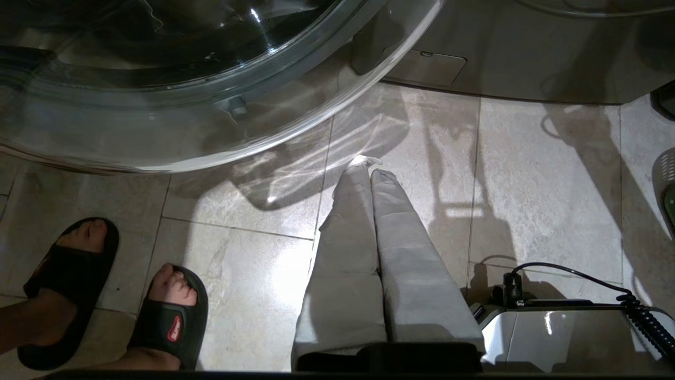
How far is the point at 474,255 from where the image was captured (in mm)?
738

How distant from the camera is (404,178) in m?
0.768

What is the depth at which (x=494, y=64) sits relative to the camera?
677mm

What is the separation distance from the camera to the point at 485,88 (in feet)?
2.517

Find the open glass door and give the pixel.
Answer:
[158, 79]

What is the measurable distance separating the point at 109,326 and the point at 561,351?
820 millimetres

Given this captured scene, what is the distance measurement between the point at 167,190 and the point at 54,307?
292mm

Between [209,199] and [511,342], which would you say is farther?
[209,199]

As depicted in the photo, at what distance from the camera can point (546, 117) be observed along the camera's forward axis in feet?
2.629

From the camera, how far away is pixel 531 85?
0.736 m

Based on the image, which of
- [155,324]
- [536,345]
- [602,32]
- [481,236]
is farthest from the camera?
[481,236]

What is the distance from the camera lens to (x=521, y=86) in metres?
0.744

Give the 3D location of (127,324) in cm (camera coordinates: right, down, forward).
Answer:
(-43.5, 28.0, 70.9)

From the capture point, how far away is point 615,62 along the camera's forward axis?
638 mm

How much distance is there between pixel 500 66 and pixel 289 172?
484 millimetres

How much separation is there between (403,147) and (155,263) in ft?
1.957

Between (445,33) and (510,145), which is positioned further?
(510,145)

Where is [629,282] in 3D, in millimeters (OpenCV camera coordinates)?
(626, 198, 728)
